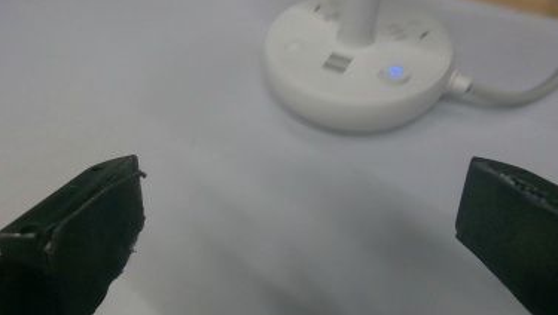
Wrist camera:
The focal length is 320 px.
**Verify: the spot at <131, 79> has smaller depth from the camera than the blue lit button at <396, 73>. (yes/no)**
No.

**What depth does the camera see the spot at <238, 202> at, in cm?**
17.2 cm.

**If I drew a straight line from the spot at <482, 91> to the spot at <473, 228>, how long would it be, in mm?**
138 mm.

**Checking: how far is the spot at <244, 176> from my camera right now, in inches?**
7.1 in.

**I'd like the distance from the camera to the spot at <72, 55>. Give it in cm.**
25.3 cm.

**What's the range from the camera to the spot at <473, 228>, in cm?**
8.5 cm.

